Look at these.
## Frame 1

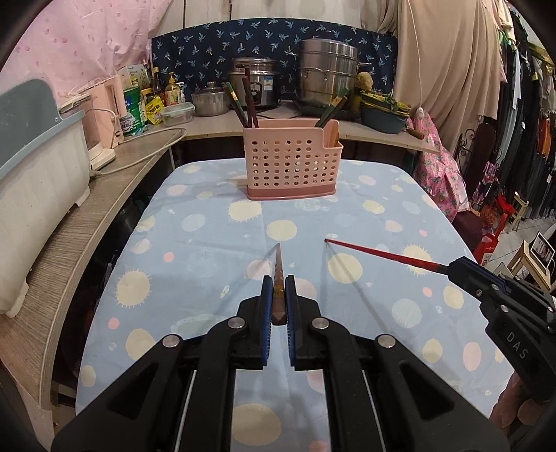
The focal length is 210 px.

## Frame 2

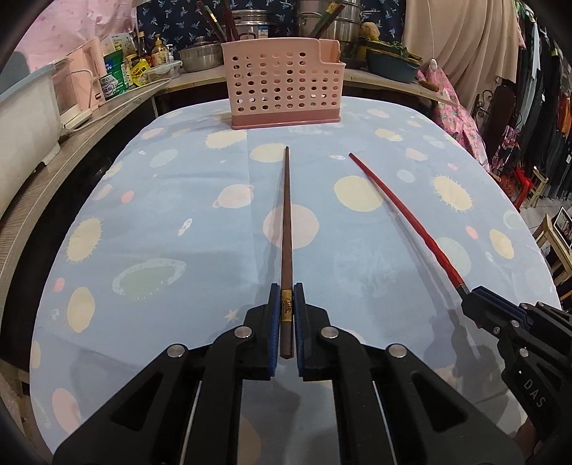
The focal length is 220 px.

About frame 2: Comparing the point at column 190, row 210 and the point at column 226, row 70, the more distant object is the point at column 226, row 70.
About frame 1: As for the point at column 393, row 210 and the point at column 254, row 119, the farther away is the point at column 393, row 210.
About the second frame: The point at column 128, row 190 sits 22.3 centimetres from the camera.
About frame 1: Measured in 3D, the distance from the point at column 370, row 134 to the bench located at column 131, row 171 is 81.1 centimetres.
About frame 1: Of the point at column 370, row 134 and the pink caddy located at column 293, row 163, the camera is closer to the pink caddy located at column 293, row 163.
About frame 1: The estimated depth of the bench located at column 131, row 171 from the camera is 38.6 centimetres.
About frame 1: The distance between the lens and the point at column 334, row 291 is 26.7 centimetres.
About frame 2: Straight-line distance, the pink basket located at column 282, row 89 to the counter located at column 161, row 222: 24.9 centimetres.
